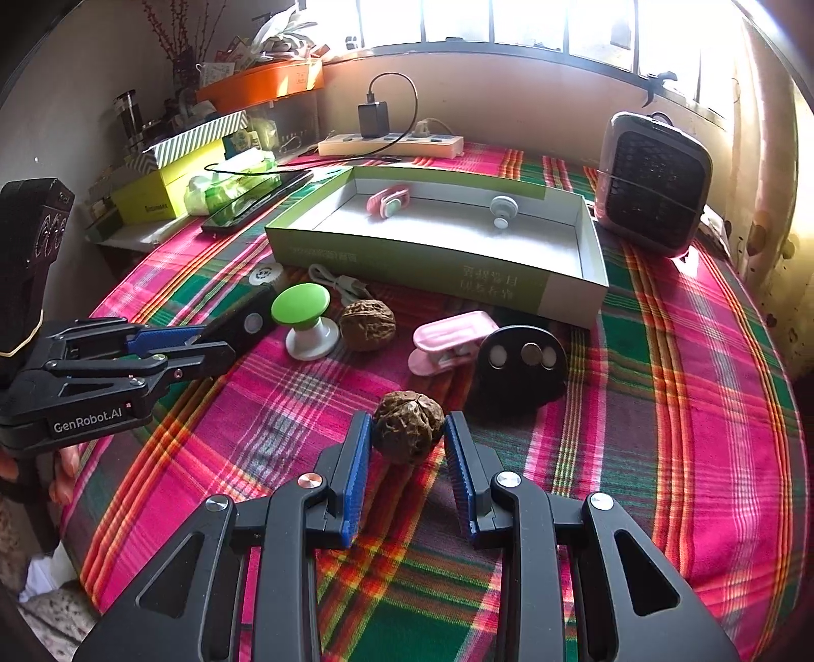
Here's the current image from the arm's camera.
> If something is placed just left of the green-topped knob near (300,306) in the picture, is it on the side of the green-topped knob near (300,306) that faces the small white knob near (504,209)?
no
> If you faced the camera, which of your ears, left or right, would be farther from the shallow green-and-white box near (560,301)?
right
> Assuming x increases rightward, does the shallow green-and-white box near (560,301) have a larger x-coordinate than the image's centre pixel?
yes
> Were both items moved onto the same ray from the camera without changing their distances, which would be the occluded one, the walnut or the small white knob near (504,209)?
the small white knob
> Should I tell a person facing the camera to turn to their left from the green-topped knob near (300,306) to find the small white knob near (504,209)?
yes
